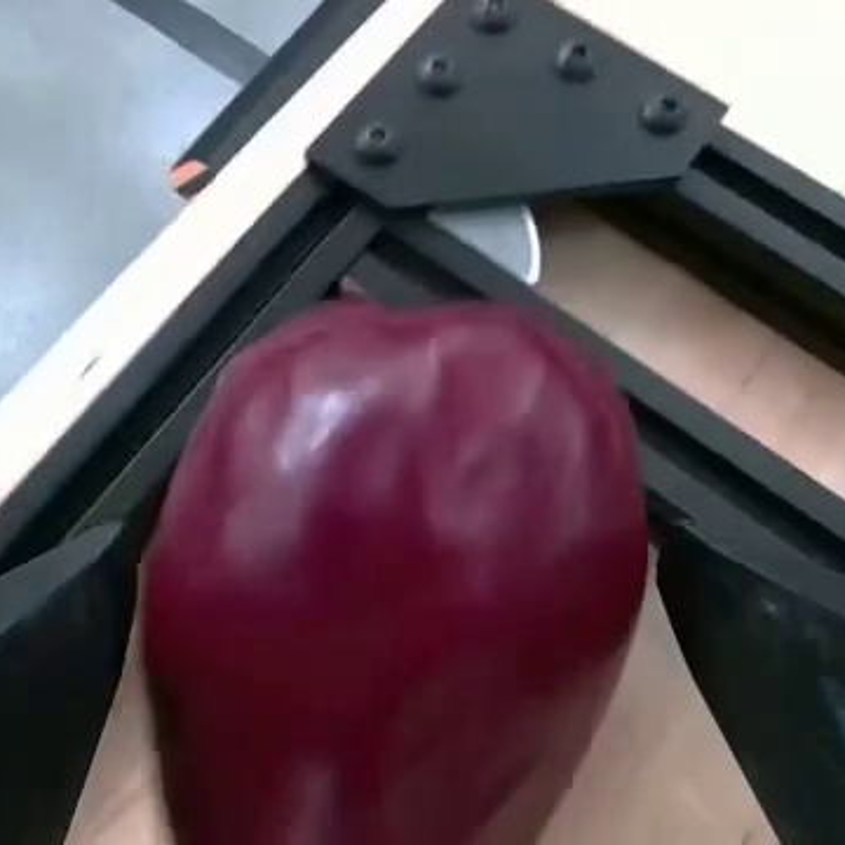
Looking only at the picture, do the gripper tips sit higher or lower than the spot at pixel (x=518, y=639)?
Higher
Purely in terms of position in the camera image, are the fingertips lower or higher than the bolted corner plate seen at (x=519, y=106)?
Lower
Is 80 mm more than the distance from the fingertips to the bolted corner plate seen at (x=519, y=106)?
No
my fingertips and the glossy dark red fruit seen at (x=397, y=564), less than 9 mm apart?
No
